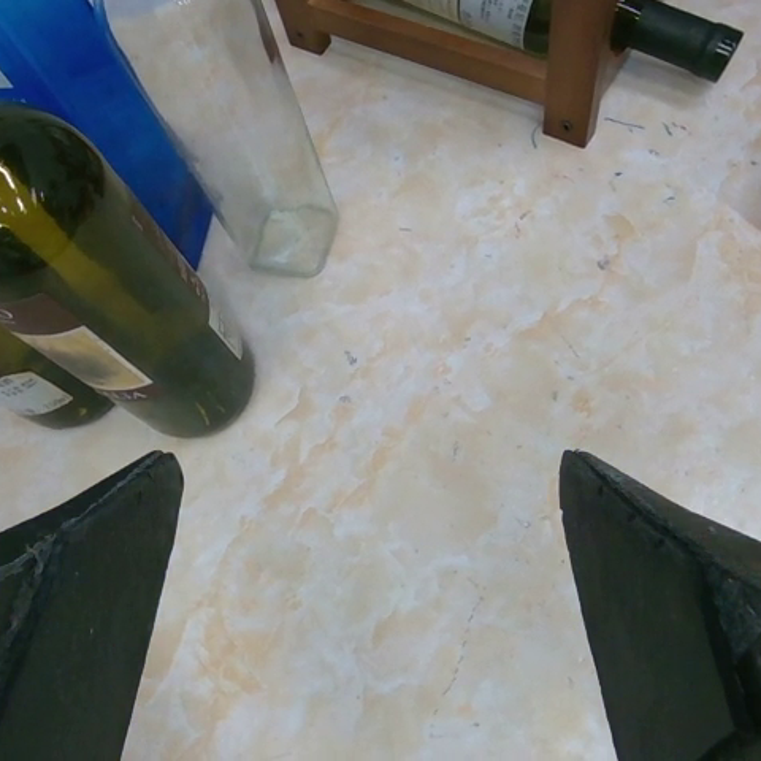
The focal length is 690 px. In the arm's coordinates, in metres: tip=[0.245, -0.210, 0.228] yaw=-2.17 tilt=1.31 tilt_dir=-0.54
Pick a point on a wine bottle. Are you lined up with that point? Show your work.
Wine bottle: pixel (695, 43)
Where the gripper would land if lowered straight down: (456, 598)
Error right in the image: about 0.159 m
Error up in the image: about 0.297 m
Image right, in the arm's axes = (cos(yaw), sin(yaw)) = (cos(-2.17), sin(-2.17)) = (-0.564, -0.826)
Image up, in the arm's axes = (-sin(yaw), cos(yaw)) = (0.826, -0.564)
Move = error right * image right + error up * image up = 0.159 * (-0.564, -0.826) + 0.297 * (0.826, -0.564) = (0.156, -0.299) m
Goal = tip + move = (0.245, -0.210) + (0.156, -0.299) = (0.401, -0.509) m
Distance to move = sqrt(0.156^2 + (-0.299)^2) = 0.337 m
Lined up (within 0.02 m)? 0.337 >= 0.02, so no
